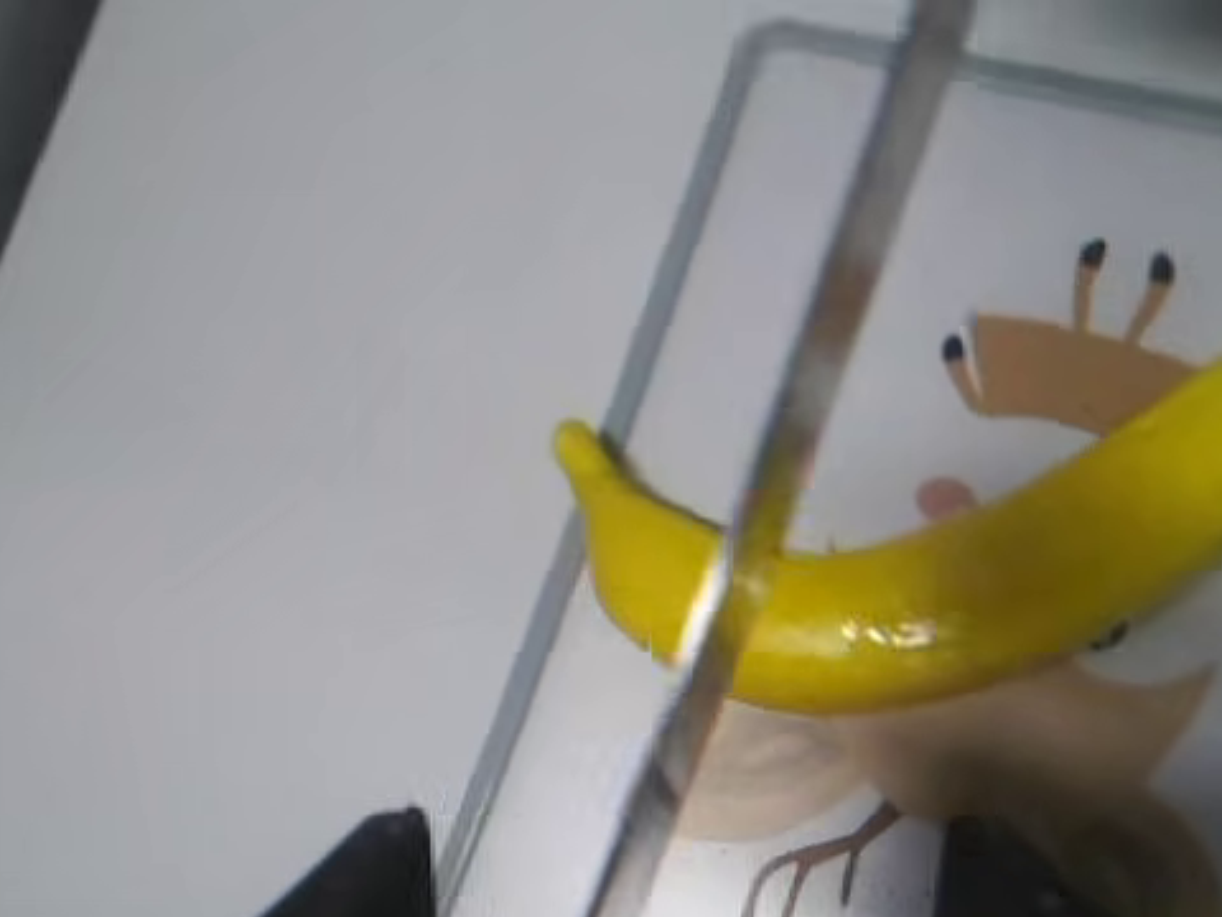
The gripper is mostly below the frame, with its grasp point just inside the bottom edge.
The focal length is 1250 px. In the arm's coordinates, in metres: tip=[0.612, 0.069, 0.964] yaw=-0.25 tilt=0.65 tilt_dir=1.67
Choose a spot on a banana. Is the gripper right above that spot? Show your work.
Banana: pixel (983, 574)
Going straight down, the gripper lands at: (863, 902)
Error right in the picture ≈ 0.031 m
Error up in the picture ≈ 0.066 m
Picture right, in the arm's axes = (cos(yaw), sin(yaw)) = (cos(-0.25), sin(-0.25)) = (0.969, -0.247)
Picture up, in the arm's axes = (-sin(yaw), cos(yaw)) = (0.247, 0.969)
Move = error right × picture right + error up × picture up = 0.031 × (0.969, -0.247) + 0.066 × (0.247, 0.969) = (0.046, 0.056) m
New position = tip + move = (0.612, 0.069) + (0.046, 0.056) = (0.658, 0.125) m
Length of the move = √(0.046² + 0.056²) = 0.072 m
Lined up (within 0.02 m)? 0.072 ≥ 0.02, so no
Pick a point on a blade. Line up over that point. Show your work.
Blade: pixel (818, 383)
Going straight down, the gripper lands at: (863, 902)
Error right in the picture ≈ -0.006 m
Error up in the picture ≈ 0.123 m
Picture right, in the arm's axes = (cos(yaw), sin(yaw)) = (cos(-0.25), sin(-0.25)) = (0.969, -0.247)
Picture up, in the arm's axes = (-sin(yaw), cos(yaw)) = (0.247, 0.969)
Move = error right × picture right + error up × picture up = -0.006 × (0.969, -0.247) + 0.123 × (0.247, 0.969) = (0.025, 0.121) m
New position = tip + move = (0.612, 0.069) + (0.025, 0.121) = (0.637, 0.190) m
Length of the move = √(0.025² + 0.121²) = 0.124 m
Lined up before the move (within 0.02 m)? 0.124 ≥ 0.02, so no
